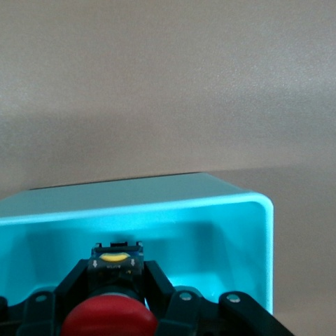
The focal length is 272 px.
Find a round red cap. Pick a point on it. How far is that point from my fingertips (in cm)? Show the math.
Where the fingertips would meet: at (119, 273), depth: about 16.4 cm
Round red cap: at (109, 319), depth: about 10.0 cm
Forward = object depth - fingertip depth = 10.0 - 16.4 = -6.4 cm
Right of the fingertips: about 0.1 cm
Down from the fingertips: about -0.8 cm
Total distance = sqrt(forward^2 + right^2 + down^2) = sqrt((-6.4)^2 + 0.1^2 + (-0.8)^2) = 6.5 cm
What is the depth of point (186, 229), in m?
0.181
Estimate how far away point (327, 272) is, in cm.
18.9
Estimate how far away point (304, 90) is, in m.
0.163
